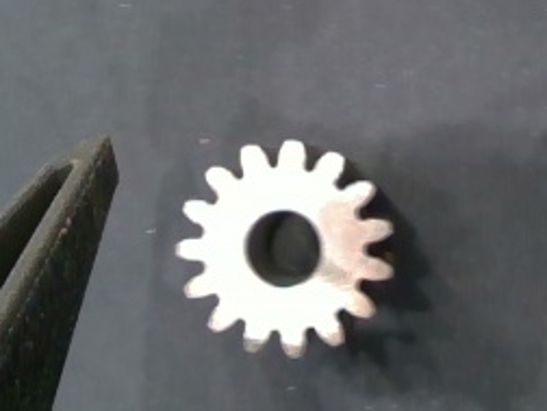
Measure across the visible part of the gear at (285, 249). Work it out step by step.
Physical size ≈ 3.7 cm
Opposite edges: (274, 332), (301, 145)
Size in pixels = √((301 − 274)² + (332 − 145)²) = 189 px
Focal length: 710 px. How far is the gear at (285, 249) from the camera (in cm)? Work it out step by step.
Depth = focal length × physical size ÷ size in pixels = 710 × 3.7 ÷ 189 = 13.9 cm
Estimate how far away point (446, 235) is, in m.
0.16
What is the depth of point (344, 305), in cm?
13.7
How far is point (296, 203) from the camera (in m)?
0.14
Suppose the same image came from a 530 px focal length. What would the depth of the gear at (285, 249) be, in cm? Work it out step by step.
Depth = focal length × physical size ÷ size in pixels = 530 × 3.7 ÷ 189 = 10.4 cm
